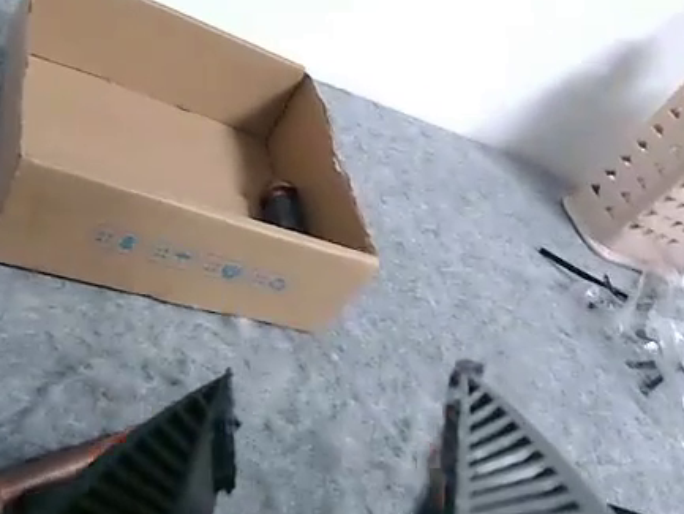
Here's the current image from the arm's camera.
Operator: In this picture, how far from the camera is the point at <405, 351>? Measure in inches.
Robot: 14.2 inches.
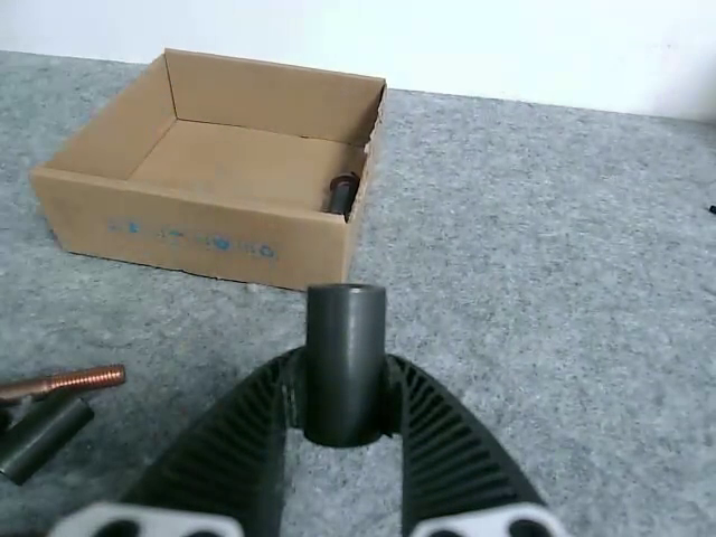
Operator: In this picture, how far from the camera is the point at <599, 64>? Measure in inches.
Robot: 16.1 inches.
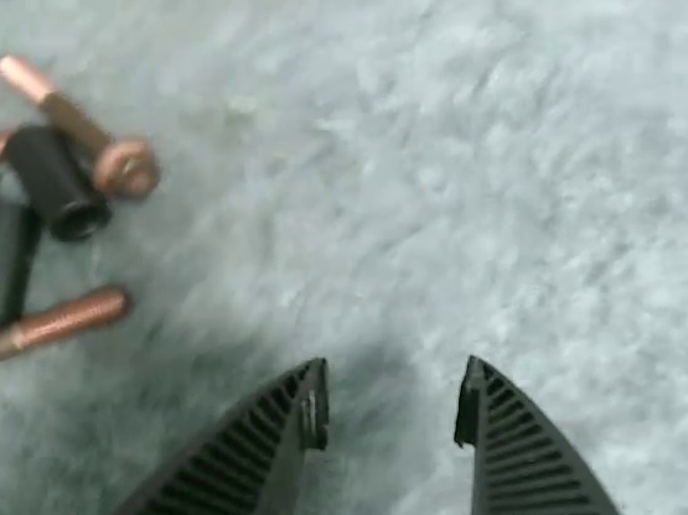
Operator: In this picture, how far from the camera is the point at <317, 232>? Measure in inches.
Robot: 6.5 inches.
